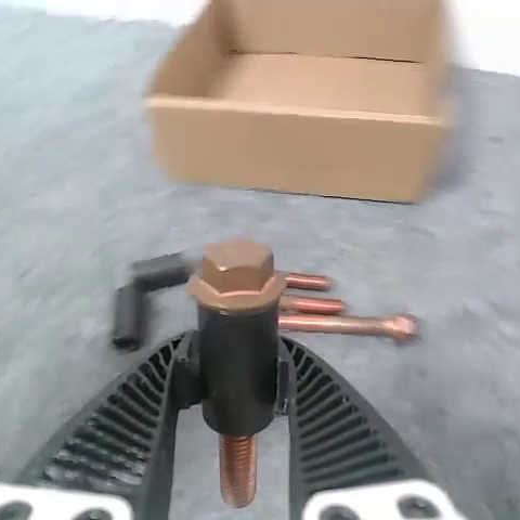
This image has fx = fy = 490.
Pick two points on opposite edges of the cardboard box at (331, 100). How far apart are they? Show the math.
Real span ≈ 19.1 cm
Endpoints: (146, 100), (447, 100)
Span in the image = 447 − 146 = 301 px
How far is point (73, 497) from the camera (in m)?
0.071
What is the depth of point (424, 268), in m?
0.304
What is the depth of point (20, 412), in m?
0.260
